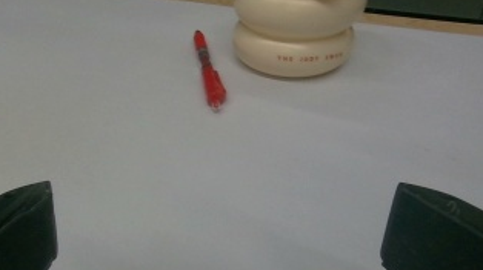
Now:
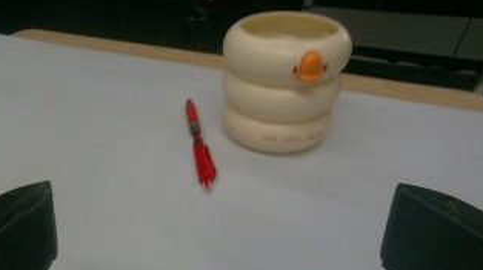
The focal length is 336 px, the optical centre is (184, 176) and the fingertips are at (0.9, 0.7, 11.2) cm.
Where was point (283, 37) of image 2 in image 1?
out of view
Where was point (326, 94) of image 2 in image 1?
[349, 6]
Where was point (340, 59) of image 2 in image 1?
out of view
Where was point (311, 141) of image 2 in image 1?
[330, 64]
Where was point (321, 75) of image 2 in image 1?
out of view
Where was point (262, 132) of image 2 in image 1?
[276, 52]
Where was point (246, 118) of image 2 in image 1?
[260, 38]
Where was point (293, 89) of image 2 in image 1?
out of view
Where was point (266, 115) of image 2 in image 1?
[282, 31]
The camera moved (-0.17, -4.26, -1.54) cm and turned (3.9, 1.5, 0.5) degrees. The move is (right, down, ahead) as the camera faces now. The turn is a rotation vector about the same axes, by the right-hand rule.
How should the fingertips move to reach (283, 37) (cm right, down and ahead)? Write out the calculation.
Same point in image 1: out of view, so can't triangulate
Estimated depth: about 31.1 cm
Right of the camera: about 9.3 cm
Down from the camera: about -13.0 cm
From the fingertips = (right, down, depth) - fingertips = (9.3, -13.0, 31.1) - (0.9, 0.7, 11.2) = (8.4, -13.7, 19.9) cm
Between the fingers? no
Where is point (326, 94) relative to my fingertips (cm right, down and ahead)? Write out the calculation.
Same point in image 1: (349, 6)
Lens distortion: small
Corrected for the turn = (349, 6) rotated by (-3.9, -1.5, -0.5) degrees = (332, 34)
Disparity in y = 34 - 94 = -60 px
Pixels from centre = 34 - 176 = -142 px
Depth = (focal length * move down - pixels from centre * move ahead) / disparity = (336 * (-4.26) - (-142) * (-1.54)) / (-60) = (-1431.36 - 218.68) / (-60) = -1650.04 / (-60) = 27.5 cm
Right of the camera: about 11.8 cm
Down from the camera: about -6.8 cm
From the fingertips = (right, down, depth) - fingertips = (11.8, -6.8, 27.5) - (0.9, 0.7, 11.2) = (10.9, -7.5, 16.3) cm
Between the fingers? no
